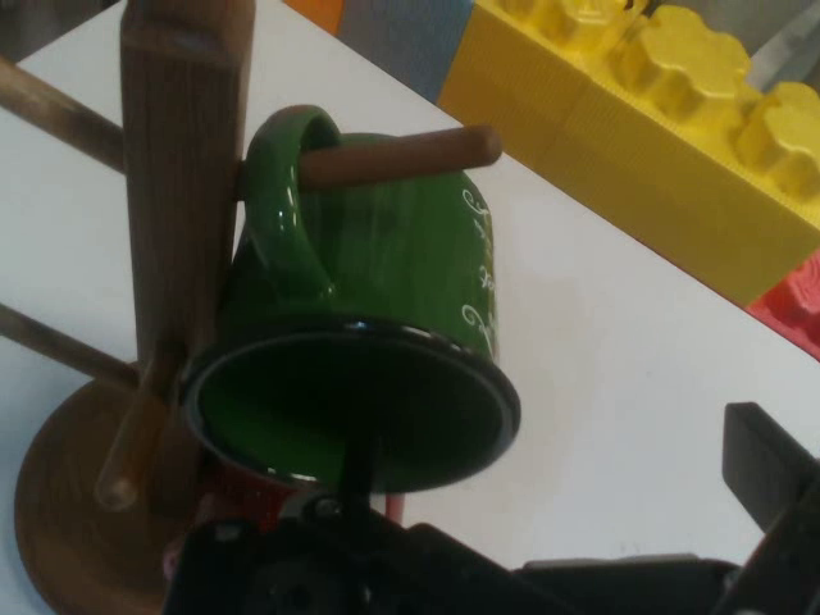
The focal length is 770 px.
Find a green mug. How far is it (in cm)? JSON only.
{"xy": [356, 323], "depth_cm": 17.8}
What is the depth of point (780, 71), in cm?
102.6
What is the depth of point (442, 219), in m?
0.210
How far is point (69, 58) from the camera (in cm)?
52.7
